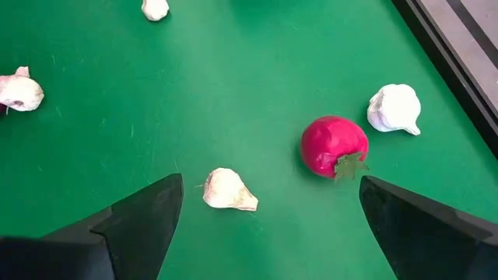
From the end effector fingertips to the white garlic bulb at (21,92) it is 35.1 centimeters.
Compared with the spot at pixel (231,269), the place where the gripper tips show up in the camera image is higher.
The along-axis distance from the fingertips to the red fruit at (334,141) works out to 13.7 centimeters.
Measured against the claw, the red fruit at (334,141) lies right.
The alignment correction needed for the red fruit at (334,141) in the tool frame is 7.3 centimeters right and 3.1 centimeters down.
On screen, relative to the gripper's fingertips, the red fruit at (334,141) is higher.
